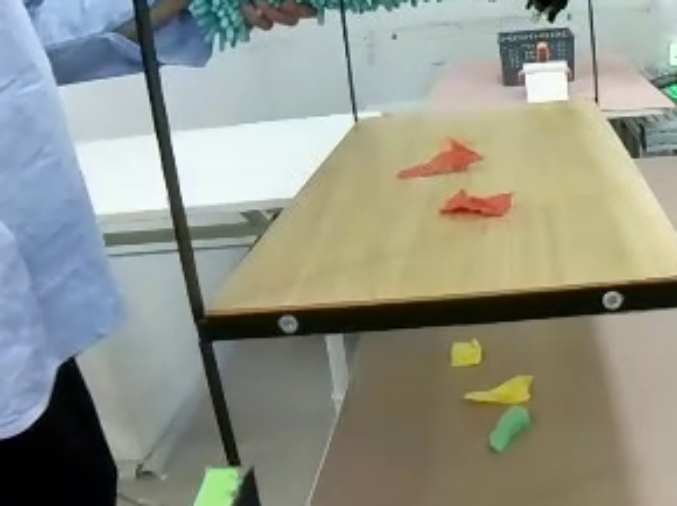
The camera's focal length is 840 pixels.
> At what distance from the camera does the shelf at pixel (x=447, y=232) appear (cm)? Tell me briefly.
Close to 38.9 centimetres.
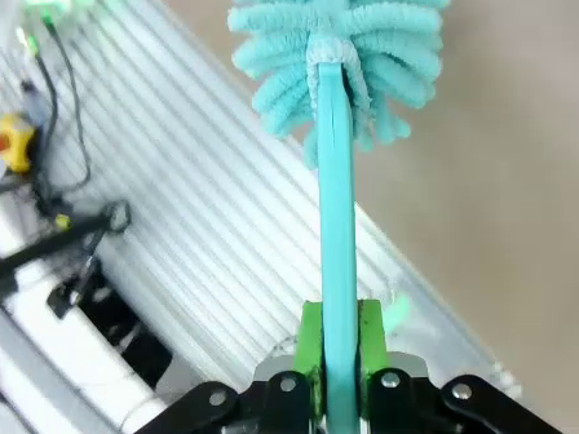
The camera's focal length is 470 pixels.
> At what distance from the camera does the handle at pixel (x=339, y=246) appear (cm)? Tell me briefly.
Close to 12.5 centimetres.
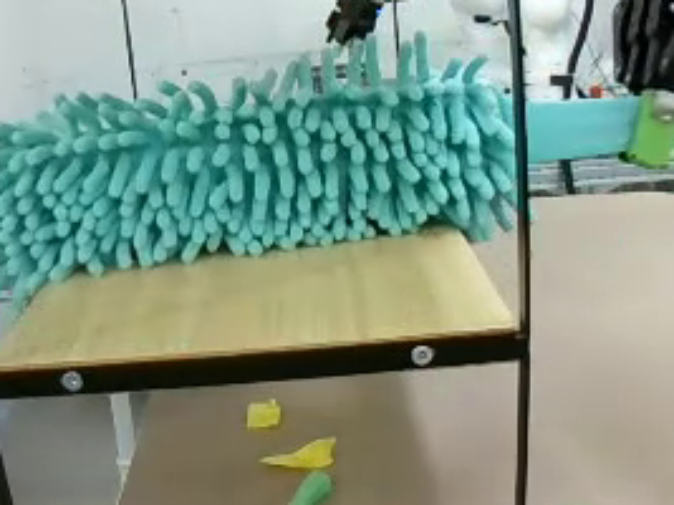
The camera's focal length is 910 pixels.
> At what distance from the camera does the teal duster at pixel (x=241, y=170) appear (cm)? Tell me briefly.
Close to 41.0 centimetres.
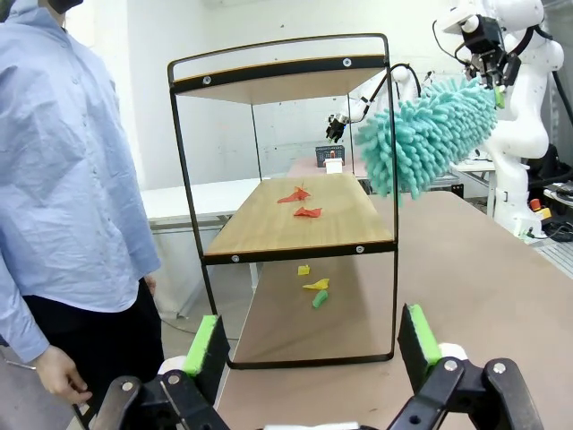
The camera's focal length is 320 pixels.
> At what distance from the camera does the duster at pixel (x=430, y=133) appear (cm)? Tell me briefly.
Close to 32.1 centimetres.
